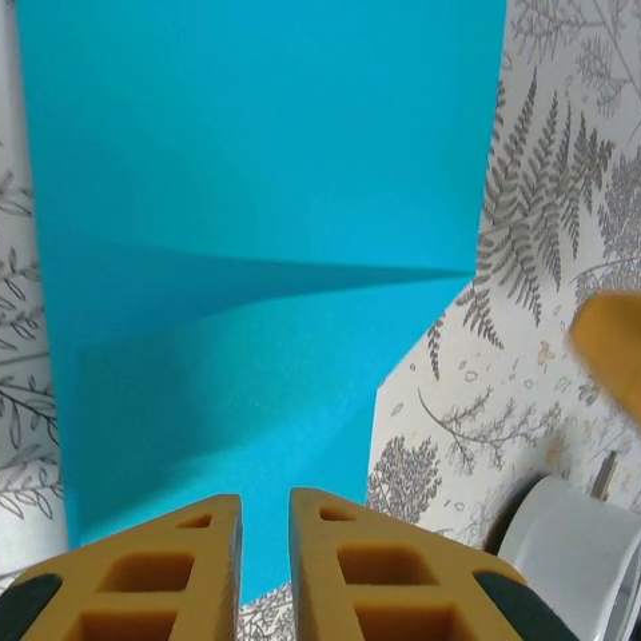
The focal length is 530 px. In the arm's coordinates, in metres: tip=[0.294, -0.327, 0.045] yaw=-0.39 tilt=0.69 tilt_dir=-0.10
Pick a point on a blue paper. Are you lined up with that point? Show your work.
Blue paper: pixel (262, 170)
Going straight down, the gripper lands at: (170, 444)
Error right in the picture: about 0.026 m
Error up in the picture: about 0.059 m
Picture right, in the arm's axes = (cos(yaw), sin(yaw)) = (cos(-0.39), sin(-0.39)) = (0.925, -0.380)
Picture up, in the arm's axes = (-sin(yaw), cos(yaw)) = (0.380, 0.925)
Move = error right * picture right + error up * picture up = 0.026 * (0.925, -0.380) + 0.059 * (0.380, 0.925) = (0.046, 0.045) m
Goal = tip + move = (0.294, -0.327) + (0.046, 0.045) = (0.340, -0.282) m
Distance to move = sqrt(0.046^2 + 0.045^2) = 0.064 m
Lined up (within 0.02 m)? 0.064 >= 0.02, so no
